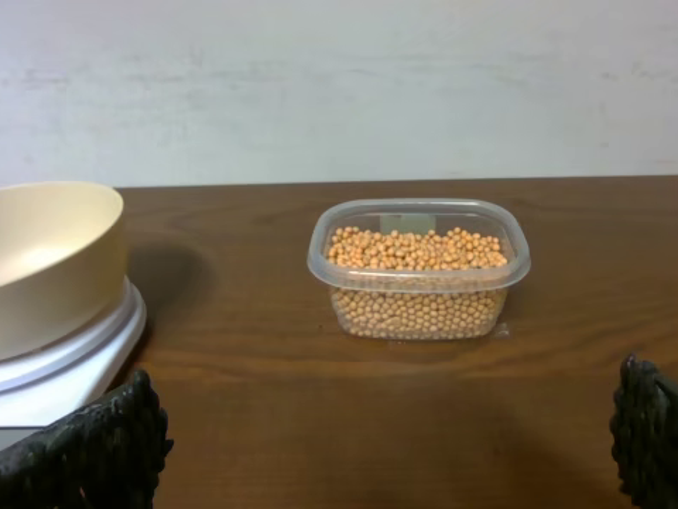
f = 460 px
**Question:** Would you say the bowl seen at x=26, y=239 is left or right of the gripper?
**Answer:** Left

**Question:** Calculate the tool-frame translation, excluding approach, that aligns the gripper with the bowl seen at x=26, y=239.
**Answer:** 11.5 in left / 2.9 in down

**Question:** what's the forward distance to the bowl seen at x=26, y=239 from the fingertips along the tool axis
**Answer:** ~10.7 in

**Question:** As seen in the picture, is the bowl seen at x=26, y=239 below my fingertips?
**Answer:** No

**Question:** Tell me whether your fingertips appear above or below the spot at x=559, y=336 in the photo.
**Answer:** Below

